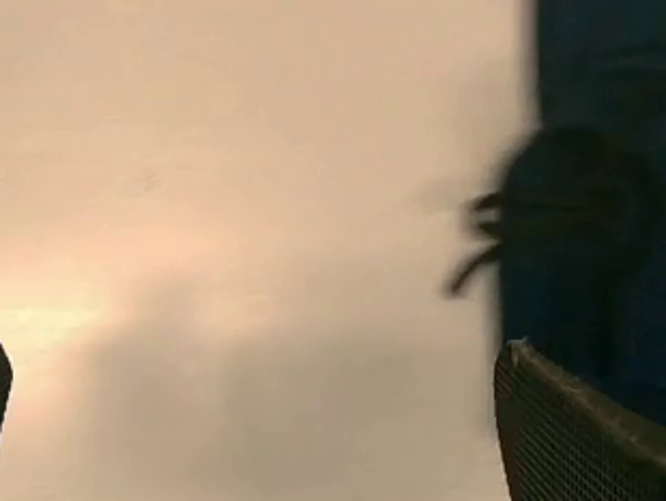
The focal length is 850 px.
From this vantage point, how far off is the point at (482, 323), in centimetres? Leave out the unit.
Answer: 41.5
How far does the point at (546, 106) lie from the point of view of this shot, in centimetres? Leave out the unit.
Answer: 43.1
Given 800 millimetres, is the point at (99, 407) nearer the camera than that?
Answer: Yes.
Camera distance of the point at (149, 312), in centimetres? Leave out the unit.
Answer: 38.3
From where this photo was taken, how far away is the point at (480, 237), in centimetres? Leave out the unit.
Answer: 41.9
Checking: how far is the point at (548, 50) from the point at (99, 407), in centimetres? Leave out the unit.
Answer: 28.1
